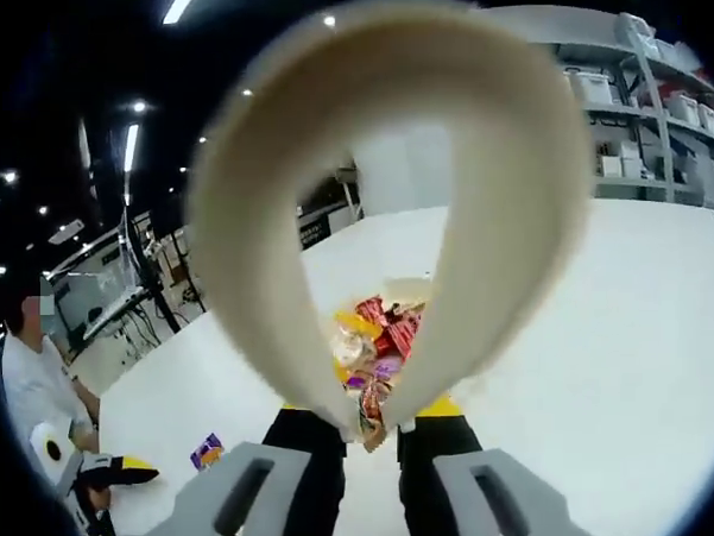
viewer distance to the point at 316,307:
434 mm
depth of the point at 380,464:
147 mm
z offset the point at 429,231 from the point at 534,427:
544 mm
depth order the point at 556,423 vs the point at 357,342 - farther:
The point at 357,342
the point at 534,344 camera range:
201 mm
